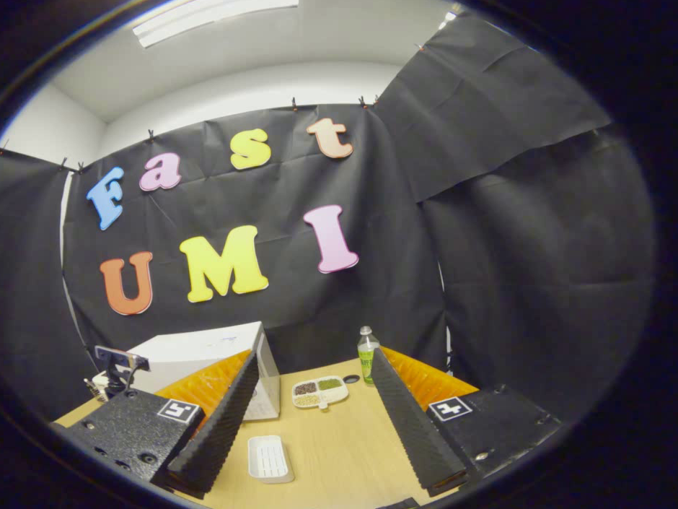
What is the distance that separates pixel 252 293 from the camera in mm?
876

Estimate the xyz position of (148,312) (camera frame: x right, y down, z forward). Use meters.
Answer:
(-0.807, 0.281, 0.712)

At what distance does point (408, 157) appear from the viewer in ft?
3.179

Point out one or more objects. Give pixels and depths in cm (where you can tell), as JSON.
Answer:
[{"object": "divided dish", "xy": [319, 391], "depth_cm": 57.2}, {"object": "bottle", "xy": [368, 351], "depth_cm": 56.1}, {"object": "white rectangular tray", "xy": [268, 457]}]

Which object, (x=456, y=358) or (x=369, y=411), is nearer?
(x=369, y=411)

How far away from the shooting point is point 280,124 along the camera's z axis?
1.011 meters

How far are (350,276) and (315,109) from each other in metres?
1.040

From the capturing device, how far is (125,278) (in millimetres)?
692

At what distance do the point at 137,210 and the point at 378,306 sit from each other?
122.9cm

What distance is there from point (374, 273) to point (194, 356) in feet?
2.485

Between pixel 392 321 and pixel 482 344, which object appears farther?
pixel 392 321

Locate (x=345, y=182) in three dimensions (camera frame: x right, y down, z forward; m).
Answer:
(0.035, -0.366, 0.995)

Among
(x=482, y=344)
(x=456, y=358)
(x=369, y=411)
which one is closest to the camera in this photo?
(x=369, y=411)

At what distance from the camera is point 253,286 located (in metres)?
0.882

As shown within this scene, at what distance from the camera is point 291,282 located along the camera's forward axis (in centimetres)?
90.6

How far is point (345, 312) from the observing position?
0.921 m

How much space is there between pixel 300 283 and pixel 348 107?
3.702ft

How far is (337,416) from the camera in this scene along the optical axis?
1.449 feet
